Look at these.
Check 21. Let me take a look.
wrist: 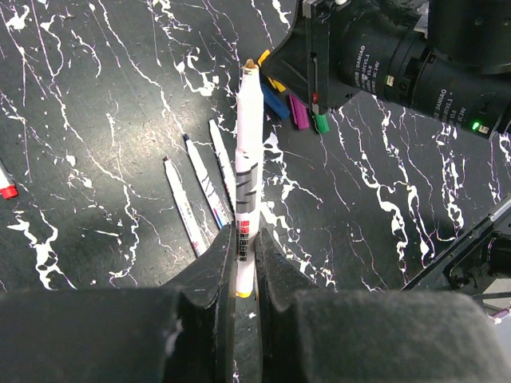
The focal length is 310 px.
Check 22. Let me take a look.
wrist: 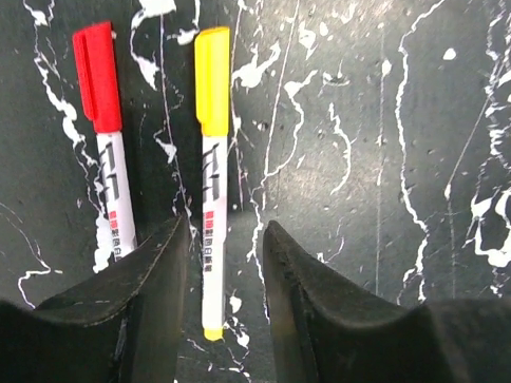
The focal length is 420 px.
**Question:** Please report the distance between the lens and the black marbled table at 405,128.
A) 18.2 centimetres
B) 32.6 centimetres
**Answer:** A

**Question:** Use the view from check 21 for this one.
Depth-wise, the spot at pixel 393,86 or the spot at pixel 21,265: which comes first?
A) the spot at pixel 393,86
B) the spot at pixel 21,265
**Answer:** A

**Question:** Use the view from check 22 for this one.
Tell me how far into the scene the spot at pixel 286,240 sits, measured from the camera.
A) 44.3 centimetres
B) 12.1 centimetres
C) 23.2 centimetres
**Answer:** B

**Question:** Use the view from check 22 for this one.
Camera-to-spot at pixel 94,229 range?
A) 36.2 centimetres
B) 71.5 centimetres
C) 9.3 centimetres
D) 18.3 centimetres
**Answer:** D

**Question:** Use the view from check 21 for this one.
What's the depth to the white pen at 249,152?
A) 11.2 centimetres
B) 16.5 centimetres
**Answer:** A

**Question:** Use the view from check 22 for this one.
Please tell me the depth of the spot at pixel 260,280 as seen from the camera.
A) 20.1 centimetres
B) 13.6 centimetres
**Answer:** A

